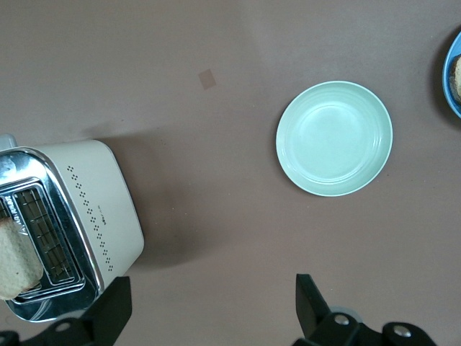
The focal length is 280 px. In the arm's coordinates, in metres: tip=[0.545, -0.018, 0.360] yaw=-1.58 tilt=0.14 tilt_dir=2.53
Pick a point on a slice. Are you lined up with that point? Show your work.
Slice: at (21, 269)
Going straight down, the gripper lands at: (242, 169)
Offset right in the picture: about -0.295 m
Offset up in the picture: about -0.103 m
Picture right, in the arm's axes = (cos(yaw), sin(yaw)) = (cos(-1.58), sin(-1.58)) = (-0.009, -1.000)
Picture up, in the arm's axes = (-sin(yaw), cos(yaw)) = (1.000, -0.009)
Move = offset right * picture right + offset up * picture up = -0.295 * (-0.009, -1.000) + (-0.103) * (1.000, -0.009) = (-0.100, 0.296) m
Goal = tip + move = (0.545, -0.018) + (-0.100, 0.296) = (0.445, 0.278) m
Length of the move = sqrt((-0.100)^2 + 0.296^2) = 0.312 m
Lined up (within 0.02 m)? 0.312 >= 0.02, so no
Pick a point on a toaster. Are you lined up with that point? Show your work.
Toaster: at (65, 191)
Going straight down, the gripper lands at: (242, 169)
Offset right in the picture: about -0.227 m
Offset up in the picture: about 0.005 m, after correcting for the viewing angle (in raw pixels, the point is below the landing spot)
Picture right, in the arm's axes = (cos(yaw), sin(yaw)) = (cos(-1.58), sin(-1.58)) = (-0.009, -1.000)
Picture up, in the arm's axes = (-sin(yaw), cos(yaw)) = (1.000, -0.009)
Move = offset right * picture right + offset up * picture up = -0.227 * (-0.009, -1.000) + 0.005 * (1.000, -0.009) = (0.007, 0.227) m
Goal = tip + move = (0.545, -0.018) + (0.007, 0.227) = (0.552, 0.209) m
Length of the move = sqrt(0.007^2 + 0.227^2) = 0.227 m
Lined up (within 0.02 m)? 0.227 >= 0.02, so no
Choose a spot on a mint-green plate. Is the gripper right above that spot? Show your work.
Mint-green plate: at (333, 143)
Going straight down, the gripper lands at: (242, 169)
Offset right in the picture: about 0.166 m
Offset up in the picture: about 0.047 m
Picture right, in the arm's axes = (cos(yaw), sin(yaw)) = (cos(-1.58), sin(-1.58)) = (-0.009, -1.000)
Picture up, in the arm's axes = (-sin(yaw), cos(yaw)) = (1.000, -0.009)
Move = offset right * picture right + offset up * picture up = 0.166 * (-0.009, -1.000) + 0.047 * (1.000, -0.009) = (0.046, -0.166) m
Goal = tip + move = (0.545, -0.018) + (0.046, -0.166) = (0.591, -0.184) m
Length of the move = sqrt(0.046^2 + (-0.166)^2) = 0.172 m
Lined up (within 0.02 m)? 0.172 >= 0.02, so no
